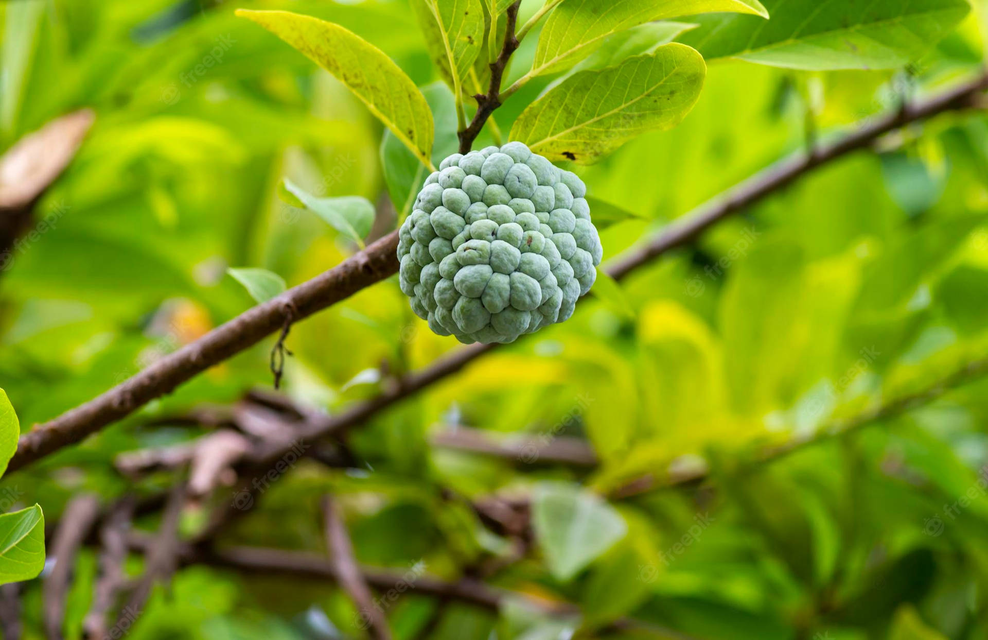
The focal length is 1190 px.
Can u tell how long the green leaf at <358, 72> is
approx. 0.084 meters

What's the actual width across the green bumpy fruit at <497, 245>?
approx. 0.071 meters

